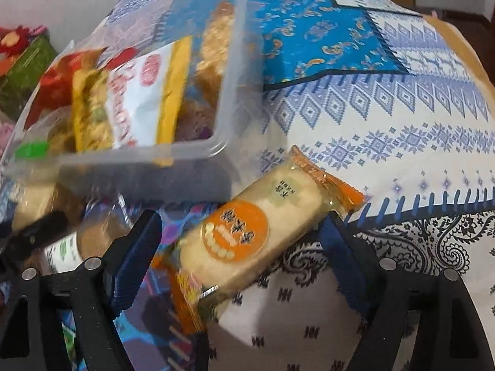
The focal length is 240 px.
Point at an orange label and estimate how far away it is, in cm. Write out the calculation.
Location: (236, 230)
Edge pixels: (205, 247), (266, 216)
Size in pixels = √((266 − 205)² + (247 − 216)²) = 68 px
Actual size ≈ 3.0 cm
Distance from the camera = focal length × actual size / size in pixels = 240 × 3.0 / 68 = 10.6 cm
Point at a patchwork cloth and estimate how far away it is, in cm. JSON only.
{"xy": [364, 87], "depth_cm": 14.9}
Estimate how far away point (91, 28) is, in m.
1.17
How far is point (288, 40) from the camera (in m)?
0.20
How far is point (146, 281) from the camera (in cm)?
11.9
